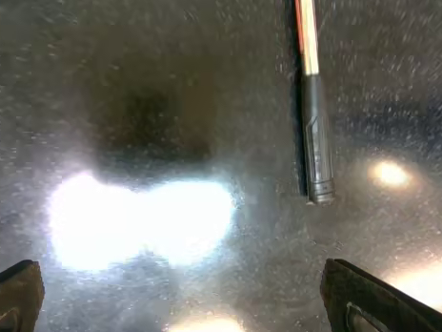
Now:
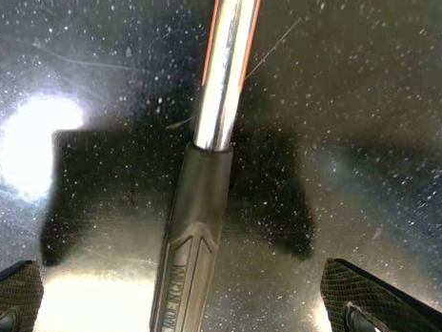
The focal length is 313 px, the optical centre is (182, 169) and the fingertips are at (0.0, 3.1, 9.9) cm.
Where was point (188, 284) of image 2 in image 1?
[321, 142]
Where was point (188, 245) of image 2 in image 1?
[316, 122]
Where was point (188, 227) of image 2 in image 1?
[313, 112]
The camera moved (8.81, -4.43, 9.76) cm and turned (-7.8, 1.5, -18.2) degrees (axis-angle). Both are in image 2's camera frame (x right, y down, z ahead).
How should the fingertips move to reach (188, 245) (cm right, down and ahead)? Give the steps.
Same point in image 1: (316, 122)
Lens distortion: small
Corrected for the turn = (316, 122) rotated by (7.8, -1.5, 18.2) degrees = (324, 123)
Shift in x = 324 - 188 = 136 px
Pixels from centre = 324 - 182 = 142 px
Depth = (focal length * move right - pixels from centre * move ahead) / shift = (313 * 8.81 - 142 * 9.76) / 136 = (2757.53 - 1385.92) / 136 = 1371.61 / 136 = 10.1 cm
Right of the camera = (x - centre x) * depth / focal length = (188 - 182) * 10.1 / 313 = 0.2 cm
Down from the camera = (y - centre y) * depth / focal length = (245 - 169) * 10.1 / 313 = 2.5 cm
Offset = (right, down, depth) - fingertips = (0.2, 2.5, 10.1) - (0.0, 3.1, 9.9) = (0.2, -0.6, 0.2) cm
If I closed now, would that point be between the fingertips? yes
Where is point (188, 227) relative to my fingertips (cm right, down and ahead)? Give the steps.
Same point in image 1: (313, 112)
Lens distortion: small
Corrected for the turn = (313, 112) rotated by (7.8, -1.5, 18.2) degrees = (325, 112)
Shift in x = 325 - 188 = 137 px
Pixels from centre = 325 - 182 = 143 px
Depth = (focal length * move right - pixels from centre * move ahead) / shift = (313 * 8.81 - 143 * 9.76) / 137 = (2757.53 - 1395.68) / 137 = 1361.85 / 137 = 9.9 cm
Right of the camera = (x - centre x) * depth / focal length = (188 - 182) * 9.9 / 313 = 0.2 cm
Down from the camera = (y - centre y) * depth / focal length = (227 - 169) * 9.9 / 313 = 1.8 cm
Offset = (right, down, depth) - fingertips = (0.2, 1.8, 9.9) - (0.0, 3.1, 9.9) = (0.2, -1.3, 0.0) cm
If I closed now, would that point be between the fingertips? maybe
